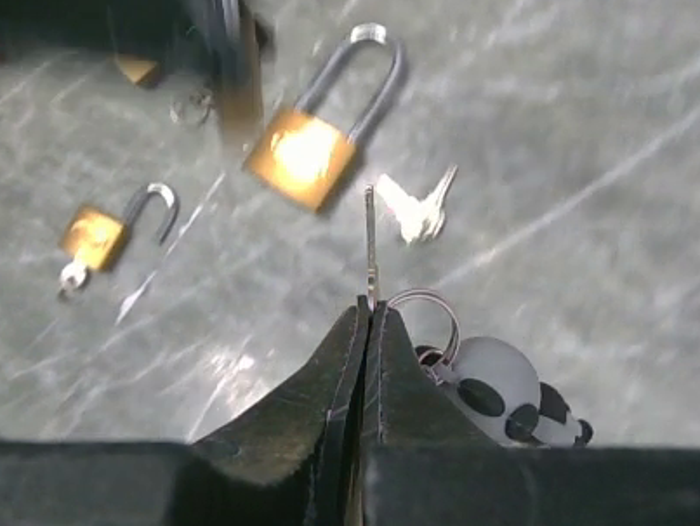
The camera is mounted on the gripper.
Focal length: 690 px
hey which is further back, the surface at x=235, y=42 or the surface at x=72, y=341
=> Farther: the surface at x=72, y=341
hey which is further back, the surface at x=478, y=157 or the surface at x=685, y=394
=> Farther: the surface at x=478, y=157
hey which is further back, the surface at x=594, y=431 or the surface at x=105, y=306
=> Farther: the surface at x=105, y=306
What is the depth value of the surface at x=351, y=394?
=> Close to 9.7 cm.
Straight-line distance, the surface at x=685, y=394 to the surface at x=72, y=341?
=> Looks like 35.2 cm.
